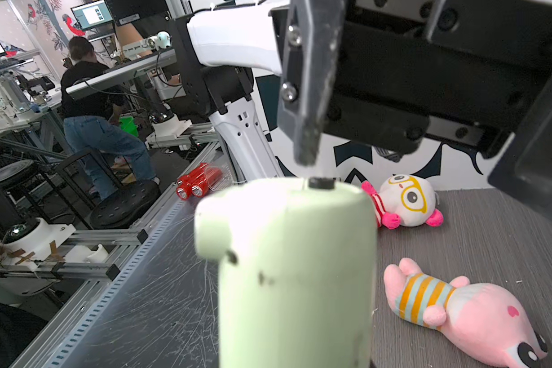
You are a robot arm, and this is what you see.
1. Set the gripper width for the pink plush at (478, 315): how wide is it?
roughly 8.5 cm
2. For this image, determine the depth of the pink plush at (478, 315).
roughly 38.7 cm
